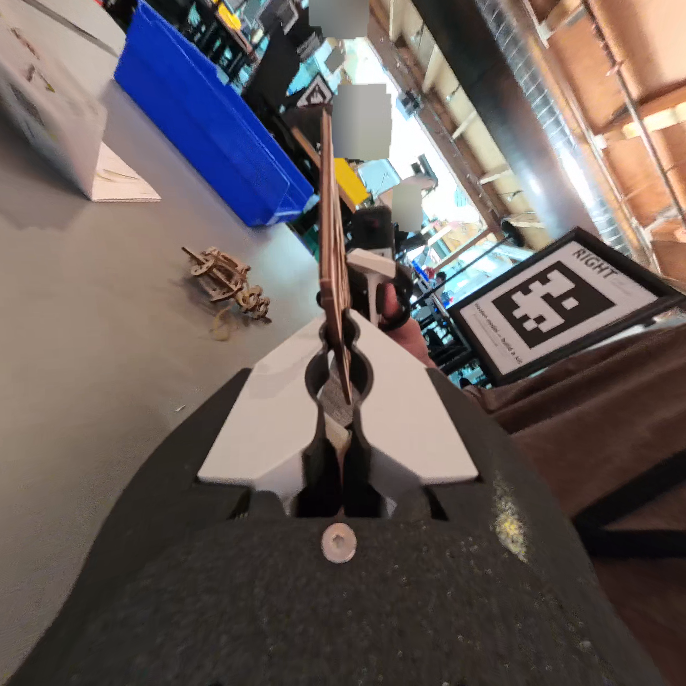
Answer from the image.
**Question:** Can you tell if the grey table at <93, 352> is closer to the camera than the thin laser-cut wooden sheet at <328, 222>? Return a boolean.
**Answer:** false

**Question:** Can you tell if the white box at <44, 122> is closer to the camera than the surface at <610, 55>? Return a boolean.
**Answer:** true

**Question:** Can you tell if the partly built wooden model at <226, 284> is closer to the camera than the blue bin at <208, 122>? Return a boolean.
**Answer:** true

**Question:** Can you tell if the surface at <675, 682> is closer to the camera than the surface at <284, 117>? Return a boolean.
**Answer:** true

